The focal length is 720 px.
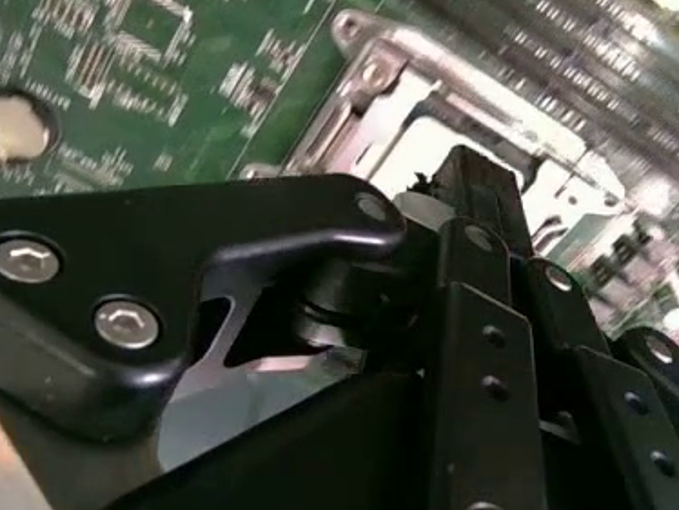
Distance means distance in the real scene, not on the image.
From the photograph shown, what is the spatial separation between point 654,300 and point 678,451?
0.537 feet

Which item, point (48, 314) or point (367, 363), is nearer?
point (48, 314)

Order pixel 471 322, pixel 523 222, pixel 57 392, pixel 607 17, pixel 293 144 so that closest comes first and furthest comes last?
pixel 57 392 → pixel 471 322 → pixel 523 222 → pixel 607 17 → pixel 293 144

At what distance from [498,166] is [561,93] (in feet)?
0.199

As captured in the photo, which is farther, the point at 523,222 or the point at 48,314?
the point at 523,222

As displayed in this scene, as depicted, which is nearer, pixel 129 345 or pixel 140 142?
pixel 129 345

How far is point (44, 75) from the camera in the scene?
0.214m

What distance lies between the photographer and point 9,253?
0.077 metres

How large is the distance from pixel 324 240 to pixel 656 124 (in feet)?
0.452

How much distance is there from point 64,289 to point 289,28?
13.9cm

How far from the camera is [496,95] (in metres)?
0.198

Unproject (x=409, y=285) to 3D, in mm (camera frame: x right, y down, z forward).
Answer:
(11, 5, 114)

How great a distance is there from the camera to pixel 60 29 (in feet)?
0.675

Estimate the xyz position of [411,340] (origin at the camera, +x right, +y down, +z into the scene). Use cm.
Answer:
(1.0, 1.2, 10.2)

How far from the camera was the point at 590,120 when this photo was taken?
0.200 meters

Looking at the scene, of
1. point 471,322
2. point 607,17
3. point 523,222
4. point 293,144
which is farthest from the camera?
point 293,144

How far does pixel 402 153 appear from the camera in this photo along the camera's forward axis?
0.206 meters

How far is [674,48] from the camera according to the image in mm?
185

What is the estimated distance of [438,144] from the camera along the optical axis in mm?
202

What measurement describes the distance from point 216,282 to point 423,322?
0.029 meters

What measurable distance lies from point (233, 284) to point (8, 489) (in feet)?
0.112

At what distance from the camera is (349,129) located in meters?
0.205

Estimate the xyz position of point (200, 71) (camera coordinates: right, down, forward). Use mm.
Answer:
(-39, -52, 208)
